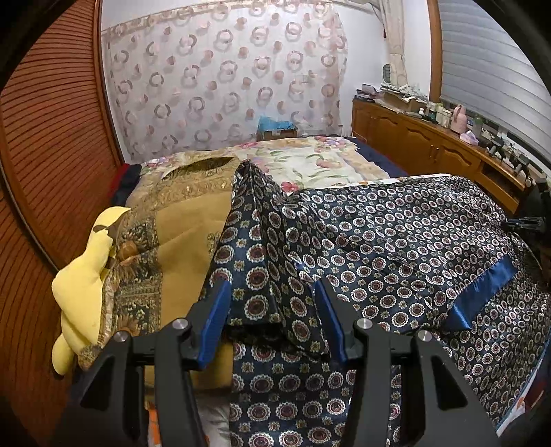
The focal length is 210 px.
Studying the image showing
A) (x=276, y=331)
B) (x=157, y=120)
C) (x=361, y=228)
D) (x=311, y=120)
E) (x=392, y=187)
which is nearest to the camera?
(x=276, y=331)

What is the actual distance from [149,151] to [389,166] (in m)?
1.992

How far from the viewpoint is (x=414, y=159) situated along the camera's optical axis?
133.4 centimetres

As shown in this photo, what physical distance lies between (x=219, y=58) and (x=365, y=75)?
58.90 inches

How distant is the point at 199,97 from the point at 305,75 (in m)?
0.998

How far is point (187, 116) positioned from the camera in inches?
62.69

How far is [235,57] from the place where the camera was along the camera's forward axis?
1372 mm

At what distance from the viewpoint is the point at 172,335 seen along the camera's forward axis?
64 mm

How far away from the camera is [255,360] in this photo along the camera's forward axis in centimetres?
11.7

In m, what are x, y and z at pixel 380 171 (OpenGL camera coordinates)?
(0.558, 0.296, -0.977)

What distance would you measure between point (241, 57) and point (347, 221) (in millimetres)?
1902

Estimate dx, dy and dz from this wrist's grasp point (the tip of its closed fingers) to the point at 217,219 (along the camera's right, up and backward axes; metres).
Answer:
(-0.054, 0.043, -0.067)

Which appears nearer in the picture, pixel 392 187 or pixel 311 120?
pixel 392 187

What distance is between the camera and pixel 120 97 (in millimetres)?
1240

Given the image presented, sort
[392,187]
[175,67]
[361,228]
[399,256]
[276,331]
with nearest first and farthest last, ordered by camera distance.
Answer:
[276,331]
[399,256]
[361,228]
[392,187]
[175,67]

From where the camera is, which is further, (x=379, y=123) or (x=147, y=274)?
(x=379, y=123)

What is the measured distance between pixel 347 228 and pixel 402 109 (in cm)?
174.2

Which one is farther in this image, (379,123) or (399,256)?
(379,123)

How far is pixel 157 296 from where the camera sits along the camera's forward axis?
159 millimetres

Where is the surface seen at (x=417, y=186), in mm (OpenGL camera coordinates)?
(267, 77, -322)

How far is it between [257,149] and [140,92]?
130.2 centimetres

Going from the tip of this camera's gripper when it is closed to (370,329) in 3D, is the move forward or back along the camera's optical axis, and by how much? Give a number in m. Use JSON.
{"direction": "back", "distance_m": 0.061}

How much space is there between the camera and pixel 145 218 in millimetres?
207

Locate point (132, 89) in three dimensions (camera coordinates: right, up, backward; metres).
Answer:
(-1.260, 1.230, -1.246)

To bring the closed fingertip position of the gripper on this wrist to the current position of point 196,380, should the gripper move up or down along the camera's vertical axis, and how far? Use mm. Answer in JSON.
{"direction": "down", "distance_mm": 63}

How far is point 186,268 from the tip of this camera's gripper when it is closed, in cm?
8.5

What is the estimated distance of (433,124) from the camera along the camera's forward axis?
3.706ft
